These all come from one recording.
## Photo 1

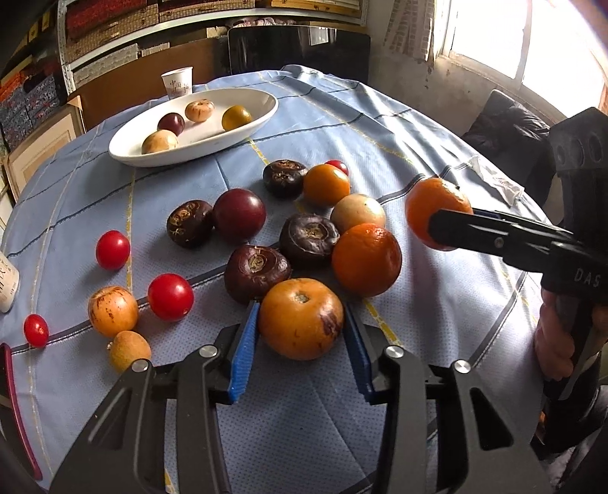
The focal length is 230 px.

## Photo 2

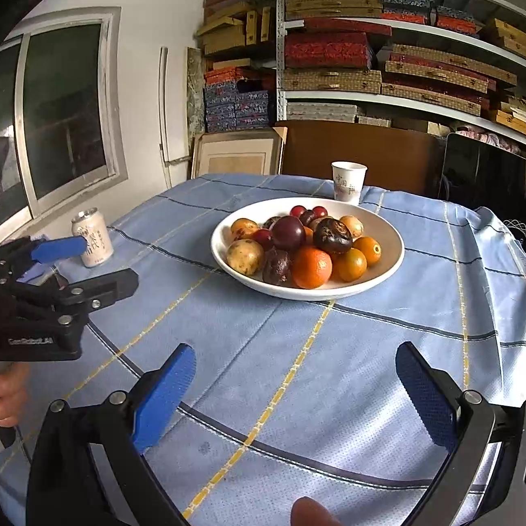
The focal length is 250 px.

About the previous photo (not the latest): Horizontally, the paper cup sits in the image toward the left.
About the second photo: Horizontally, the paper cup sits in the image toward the right.
